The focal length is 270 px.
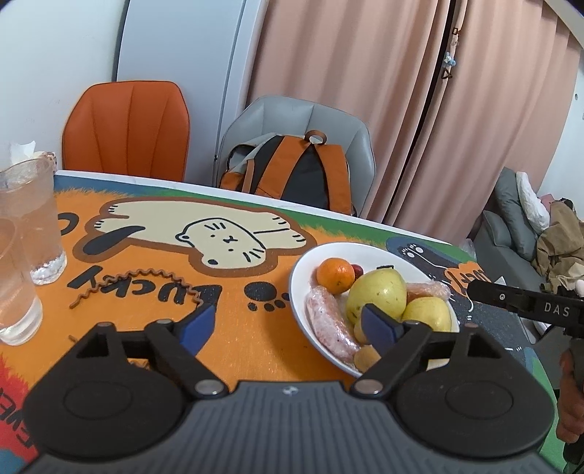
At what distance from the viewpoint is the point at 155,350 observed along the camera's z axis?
0.077m

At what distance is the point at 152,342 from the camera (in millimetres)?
78

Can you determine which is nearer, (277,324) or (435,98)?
(277,324)

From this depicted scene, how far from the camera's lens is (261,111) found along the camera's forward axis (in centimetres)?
77.3

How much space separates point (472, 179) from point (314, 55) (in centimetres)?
131.7

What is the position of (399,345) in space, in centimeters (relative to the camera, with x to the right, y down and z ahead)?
(3.6, 3.4, 7.9)

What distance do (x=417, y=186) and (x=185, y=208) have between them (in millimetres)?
1535

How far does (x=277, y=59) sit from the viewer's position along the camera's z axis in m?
1.181

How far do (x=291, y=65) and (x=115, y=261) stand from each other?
4.438 feet

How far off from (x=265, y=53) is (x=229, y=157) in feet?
2.748

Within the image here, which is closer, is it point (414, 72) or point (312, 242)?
point (312, 242)

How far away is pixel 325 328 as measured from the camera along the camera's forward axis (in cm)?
23.6

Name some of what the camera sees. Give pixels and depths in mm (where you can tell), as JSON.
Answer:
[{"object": "white plate", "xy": [303, 265], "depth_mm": 294}, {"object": "cat-print mat", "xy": [153, 234], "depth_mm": 334}, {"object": "small red fruit", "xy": [358, 271]}, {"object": "orange chair", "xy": [126, 127], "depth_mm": 783}, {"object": "backpack", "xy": [292, 170], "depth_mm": 702}]

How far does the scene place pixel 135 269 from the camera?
0.907 feet

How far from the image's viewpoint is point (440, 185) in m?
1.557

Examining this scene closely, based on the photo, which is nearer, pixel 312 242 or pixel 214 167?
pixel 312 242

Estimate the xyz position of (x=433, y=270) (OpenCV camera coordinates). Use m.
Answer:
(0.251, 0.049, 0.425)

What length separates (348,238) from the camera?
0.442 metres
